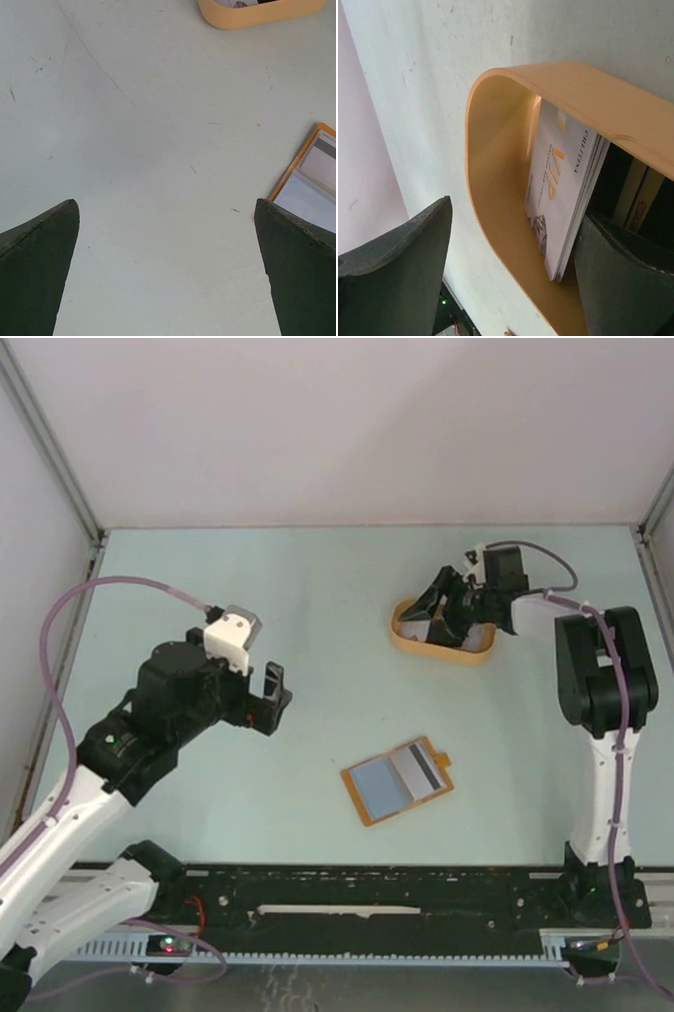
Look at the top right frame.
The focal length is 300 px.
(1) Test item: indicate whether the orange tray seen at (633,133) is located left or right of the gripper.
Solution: right
